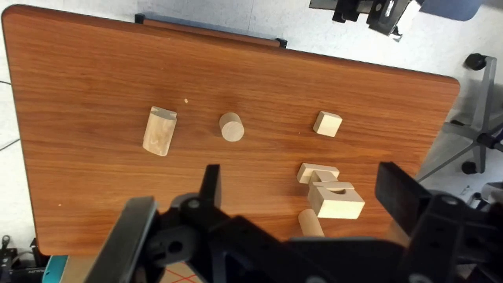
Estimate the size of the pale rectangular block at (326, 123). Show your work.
Real span ≈ 3.4 cm
Edges: (316, 119), (338, 128)
Apparent span = sqrt((338 - 316)^2 + (128 - 119)^2) = 24 px
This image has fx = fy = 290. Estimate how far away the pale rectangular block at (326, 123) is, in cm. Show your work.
Distance = focal length * real span / apparent span = 290 * 3.4 / 24 = 41.1 cm
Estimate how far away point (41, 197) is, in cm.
38.5
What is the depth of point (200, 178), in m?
0.422
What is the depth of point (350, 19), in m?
0.442
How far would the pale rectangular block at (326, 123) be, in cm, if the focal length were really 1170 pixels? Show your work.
Distance = focal length * real span / apparent span = 1170 * 3.4 / 24 = 165.8 cm
